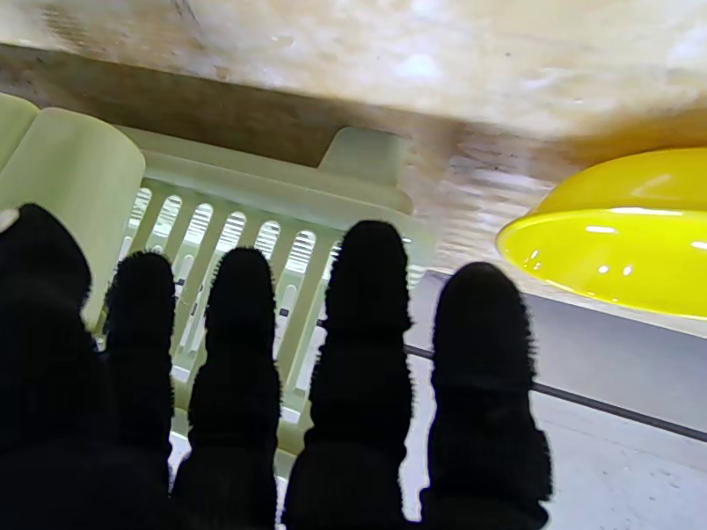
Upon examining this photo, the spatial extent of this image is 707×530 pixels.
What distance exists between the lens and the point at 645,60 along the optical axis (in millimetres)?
191

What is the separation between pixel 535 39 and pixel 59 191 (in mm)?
202

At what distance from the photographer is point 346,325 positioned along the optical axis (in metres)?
0.112

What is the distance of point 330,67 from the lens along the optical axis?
0.768ft

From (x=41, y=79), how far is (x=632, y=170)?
36.5 cm

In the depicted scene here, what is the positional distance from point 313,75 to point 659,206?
15.3 cm

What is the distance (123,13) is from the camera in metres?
0.227

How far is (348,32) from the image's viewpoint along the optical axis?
20.8 cm

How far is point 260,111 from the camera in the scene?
0.961 ft

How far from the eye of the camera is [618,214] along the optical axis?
20.2 centimetres

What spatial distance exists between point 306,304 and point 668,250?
18.0 cm

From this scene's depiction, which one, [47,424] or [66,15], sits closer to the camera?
[47,424]

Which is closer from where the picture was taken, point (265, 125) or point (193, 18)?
point (193, 18)

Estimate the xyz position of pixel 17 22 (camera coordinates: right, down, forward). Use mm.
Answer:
(-198, -146, 256)

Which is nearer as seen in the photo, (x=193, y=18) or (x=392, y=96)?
(x=193, y=18)

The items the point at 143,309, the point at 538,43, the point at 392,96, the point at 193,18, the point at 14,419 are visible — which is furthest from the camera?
the point at 392,96

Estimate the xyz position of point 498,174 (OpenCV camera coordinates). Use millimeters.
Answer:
(78, -50, 297)

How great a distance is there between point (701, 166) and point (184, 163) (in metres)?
0.226

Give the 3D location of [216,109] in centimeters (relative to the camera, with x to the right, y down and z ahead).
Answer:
(-8.8, -10.1, 30.5)

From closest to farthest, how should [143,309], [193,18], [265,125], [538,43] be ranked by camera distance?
[143,309] → [538,43] → [193,18] → [265,125]

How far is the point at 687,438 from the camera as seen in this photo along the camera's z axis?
1.712 feet

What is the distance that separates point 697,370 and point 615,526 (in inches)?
6.64

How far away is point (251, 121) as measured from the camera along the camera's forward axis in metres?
0.309
